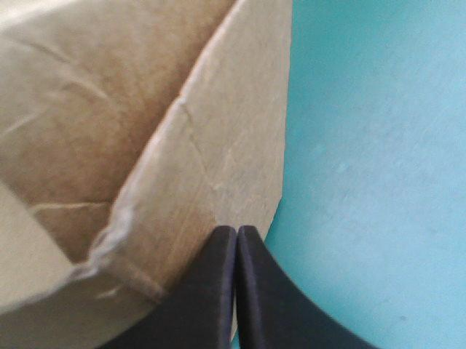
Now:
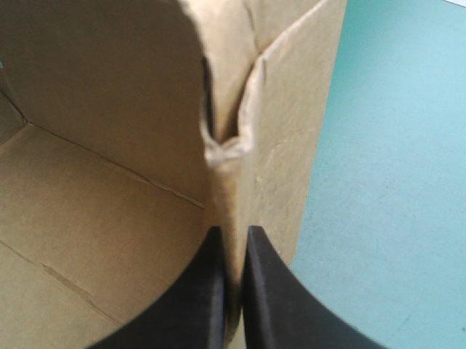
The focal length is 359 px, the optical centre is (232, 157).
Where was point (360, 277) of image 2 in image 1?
[439, 181]
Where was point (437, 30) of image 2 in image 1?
out of view
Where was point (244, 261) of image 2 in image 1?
on the gripper
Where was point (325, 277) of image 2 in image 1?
[397, 182]
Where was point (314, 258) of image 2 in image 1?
[386, 162]
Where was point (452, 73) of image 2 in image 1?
out of view
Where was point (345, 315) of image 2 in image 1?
[417, 220]
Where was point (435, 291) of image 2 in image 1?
out of view
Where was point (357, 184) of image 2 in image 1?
[445, 78]
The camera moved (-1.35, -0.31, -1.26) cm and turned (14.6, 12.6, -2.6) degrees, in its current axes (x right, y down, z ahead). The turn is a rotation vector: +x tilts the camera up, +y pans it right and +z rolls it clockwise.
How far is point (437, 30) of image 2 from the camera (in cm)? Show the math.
Match in image 1: out of view, so can't triangulate
Depth by eye ~ 43.6 cm
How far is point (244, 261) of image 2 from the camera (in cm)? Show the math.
Match in image 1: it moves with the camera, so can't triangulate
Depth by eye ~ 9.8 cm
